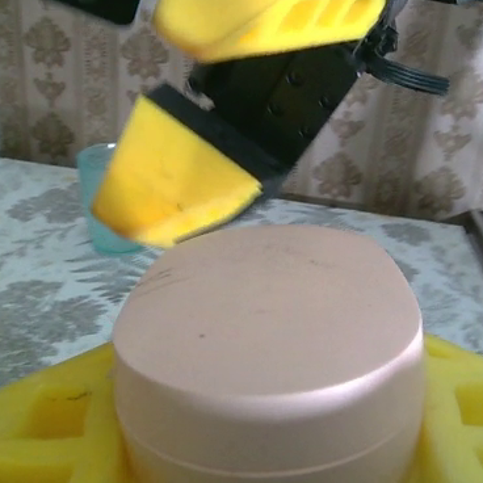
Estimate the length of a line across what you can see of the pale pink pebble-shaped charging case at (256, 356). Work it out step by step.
True size: about 3.4 cm
Opposite edges: (116, 356), (423, 356)
Size in pixels = 423 - 116 = 307 px
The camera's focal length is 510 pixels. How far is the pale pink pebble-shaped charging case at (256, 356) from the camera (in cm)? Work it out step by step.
Distance from the camera = focal length * true size / size in pixels = 510 * 3.4 / 307 = 5.6 cm
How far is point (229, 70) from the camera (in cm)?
20.0
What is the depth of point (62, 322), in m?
0.41
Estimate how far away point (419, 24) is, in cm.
63.0
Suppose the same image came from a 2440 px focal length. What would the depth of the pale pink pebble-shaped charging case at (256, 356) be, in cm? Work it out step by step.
Distance from the camera = focal length * true size / size in pixels = 2440 * 3.4 / 307 = 27.0 cm
